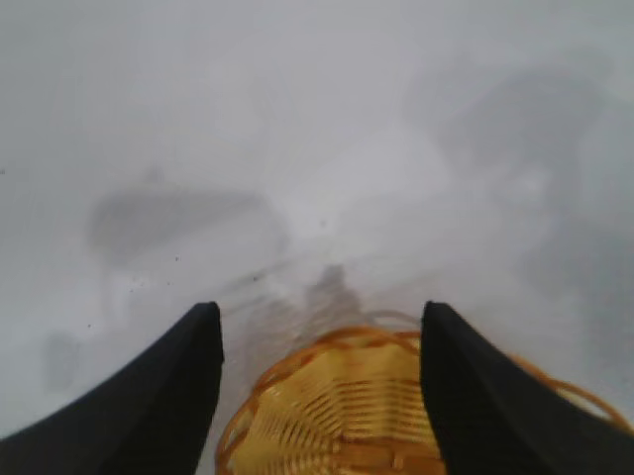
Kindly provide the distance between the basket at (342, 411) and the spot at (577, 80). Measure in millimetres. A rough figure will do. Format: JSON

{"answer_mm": 204}

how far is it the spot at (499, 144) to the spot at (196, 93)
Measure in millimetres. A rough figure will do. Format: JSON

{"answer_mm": 152}

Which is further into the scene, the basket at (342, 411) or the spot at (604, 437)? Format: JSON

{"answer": "basket at (342, 411)"}

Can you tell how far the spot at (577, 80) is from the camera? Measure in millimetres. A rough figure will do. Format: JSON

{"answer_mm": 267}

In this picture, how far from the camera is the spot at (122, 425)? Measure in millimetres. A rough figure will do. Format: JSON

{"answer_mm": 72}

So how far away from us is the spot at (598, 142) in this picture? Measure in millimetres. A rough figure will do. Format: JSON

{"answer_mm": 264}

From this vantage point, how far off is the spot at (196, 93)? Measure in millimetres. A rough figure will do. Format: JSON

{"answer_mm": 247}

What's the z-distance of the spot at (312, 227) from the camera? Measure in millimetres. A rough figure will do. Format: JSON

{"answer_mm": 246}

